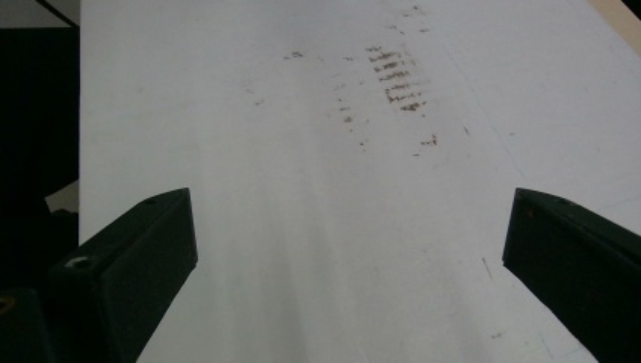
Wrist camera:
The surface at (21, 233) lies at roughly 32.1 centimeters from the camera.
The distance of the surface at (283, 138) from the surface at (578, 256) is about 19.1 centimeters.
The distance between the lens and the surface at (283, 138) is 23.7 centimeters.
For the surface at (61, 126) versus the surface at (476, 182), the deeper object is the surface at (61, 126).
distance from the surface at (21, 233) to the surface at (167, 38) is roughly 24.5 centimeters
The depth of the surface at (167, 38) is 26.5 centimeters.
